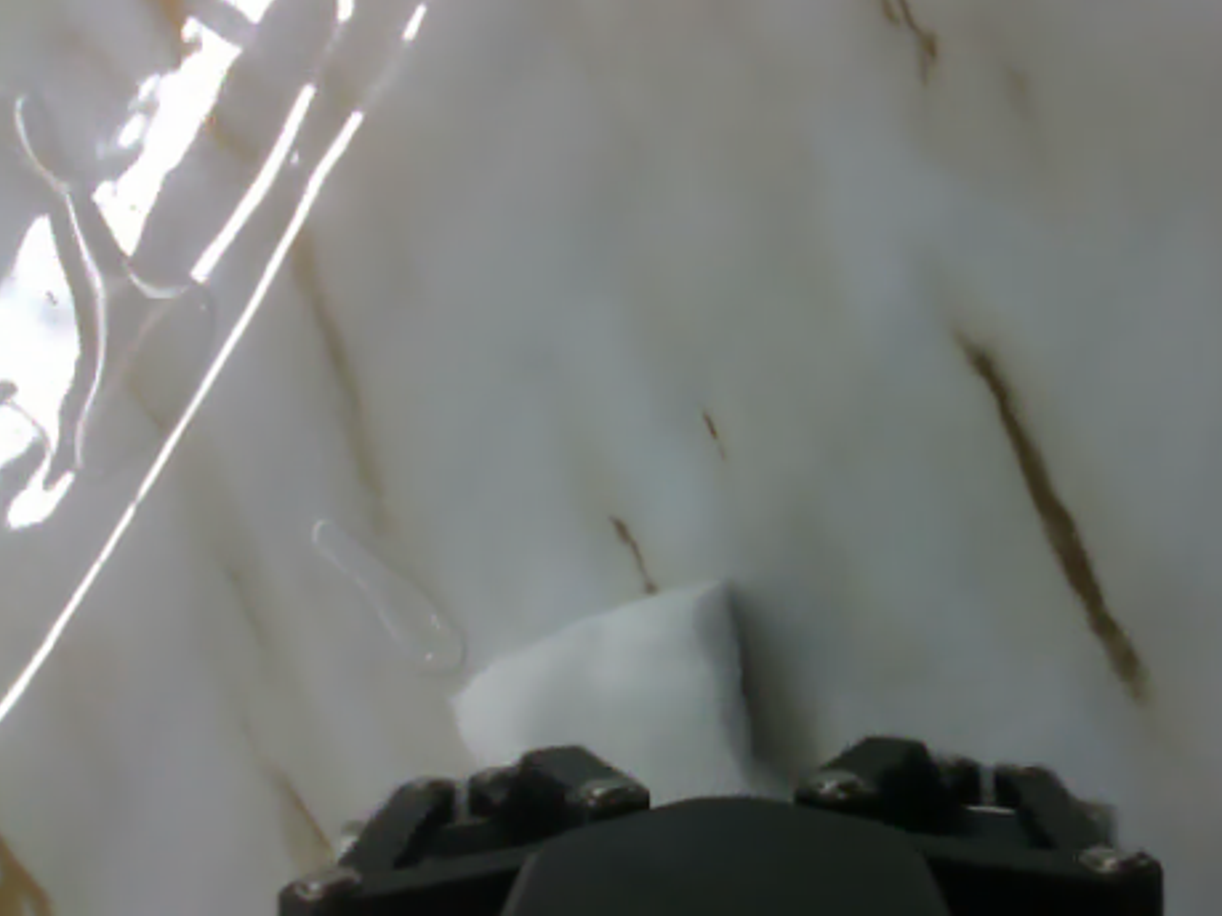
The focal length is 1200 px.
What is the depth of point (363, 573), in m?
0.30
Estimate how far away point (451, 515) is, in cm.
30.3
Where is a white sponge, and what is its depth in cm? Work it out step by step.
Position in the image: (618, 688)
Edges: (458, 725), (738, 687)
Size in the image = sqrt((738 - 458)^2 + (725 - 687)^2) = 283 px
Real size ≈ 6.7 cm
Distance from the camera = focal length * real size / size in the image = 1200 * 6.7 / 283 = 28.4 cm
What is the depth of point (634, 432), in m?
0.30
